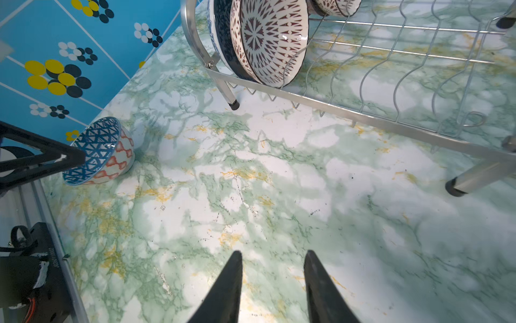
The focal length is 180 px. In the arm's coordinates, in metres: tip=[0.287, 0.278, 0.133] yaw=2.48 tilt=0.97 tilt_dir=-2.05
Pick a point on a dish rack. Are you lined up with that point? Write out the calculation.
Dish rack: pixel (350, 47)
Where the gripper would land if lowered vertically: (296, 260)
Gap right in the image: about 0.109 m
Gap up in the image: about 0.290 m
Image right, in the arm's axes = (cos(yaw), sin(yaw)) = (cos(2.48), sin(2.48)) = (-0.789, 0.614)
Image up, in the arm's axes = (-sin(yaw), cos(yaw)) = (-0.614, -0.789)
Move = gap right * image right + gap up * image up = 0.109 * (-0.789, 0.614) + 0.290 * (-0.614, -0.789) = (-0.264, -0.162) m
Target = tip + move = (0.287, 0.278) + (-0.264, -0.162) = (0.023, 0.116) m
Length of the move = sqrt((-0.264)^2 + (-0.162)^2) = 0.310 m
Lined up (within 0.02 m)? 0.310 >= 0.02, so no
